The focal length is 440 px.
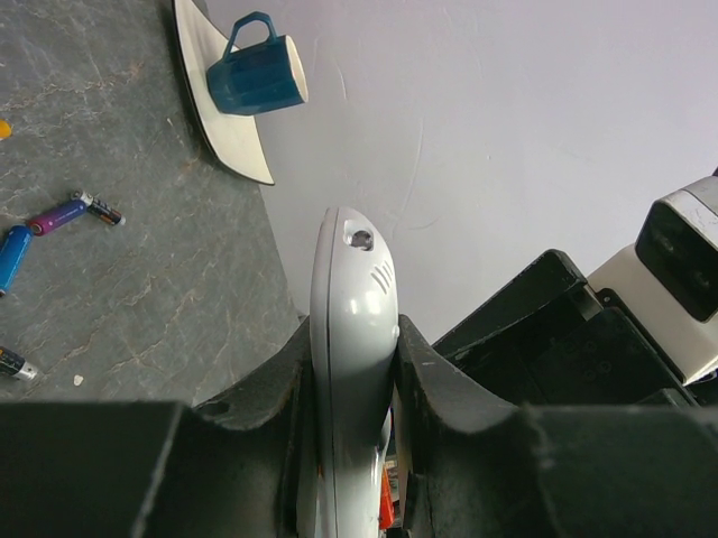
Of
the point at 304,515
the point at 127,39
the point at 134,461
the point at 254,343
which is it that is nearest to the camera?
the point at 134,461

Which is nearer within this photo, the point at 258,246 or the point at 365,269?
the point at 365,269

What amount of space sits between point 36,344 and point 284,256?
0.512 metres

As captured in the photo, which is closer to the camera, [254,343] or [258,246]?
[254,343]

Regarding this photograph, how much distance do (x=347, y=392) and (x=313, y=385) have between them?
0.55 inches

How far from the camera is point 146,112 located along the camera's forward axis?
16.13 inches

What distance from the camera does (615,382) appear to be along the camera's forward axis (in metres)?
0.181

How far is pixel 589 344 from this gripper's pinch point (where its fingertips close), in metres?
0.109

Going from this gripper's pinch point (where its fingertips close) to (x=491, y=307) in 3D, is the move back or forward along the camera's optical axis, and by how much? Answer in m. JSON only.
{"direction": "forward", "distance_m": 0.055}

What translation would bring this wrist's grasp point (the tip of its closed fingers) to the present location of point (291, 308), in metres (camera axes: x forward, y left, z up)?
(0.572, 0.120, -0.044)

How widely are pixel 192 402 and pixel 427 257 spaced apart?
0.476m

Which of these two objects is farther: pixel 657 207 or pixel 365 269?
pixel 657 207

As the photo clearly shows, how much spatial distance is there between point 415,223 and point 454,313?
0.578 feet

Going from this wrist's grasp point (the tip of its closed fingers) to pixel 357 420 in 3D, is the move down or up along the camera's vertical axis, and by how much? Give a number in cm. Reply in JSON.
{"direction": "down", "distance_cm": 2.2}

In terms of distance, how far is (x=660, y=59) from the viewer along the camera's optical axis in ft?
2.117

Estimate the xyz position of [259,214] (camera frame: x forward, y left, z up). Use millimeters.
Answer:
(667, 161, 84)

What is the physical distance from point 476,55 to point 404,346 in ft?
2.201

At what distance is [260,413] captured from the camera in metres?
0.072

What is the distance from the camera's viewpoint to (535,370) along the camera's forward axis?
20.5cm

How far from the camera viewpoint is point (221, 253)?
505 millimetres

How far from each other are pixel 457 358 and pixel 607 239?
64.7cm

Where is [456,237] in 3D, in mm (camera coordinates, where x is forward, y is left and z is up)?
(744, -152, 56)

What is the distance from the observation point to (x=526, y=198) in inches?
28.33

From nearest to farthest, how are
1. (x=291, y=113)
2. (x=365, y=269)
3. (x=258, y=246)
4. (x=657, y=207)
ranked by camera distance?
1. (x=365, y=269)
2. (x=657, y=207)
3. (x=258, y=246)
4. (x=291, y=113)

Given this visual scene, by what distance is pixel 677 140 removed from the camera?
2.217ft

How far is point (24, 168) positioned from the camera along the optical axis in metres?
0.259

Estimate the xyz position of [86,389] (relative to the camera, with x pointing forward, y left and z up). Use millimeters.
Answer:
(270, 173, -74)
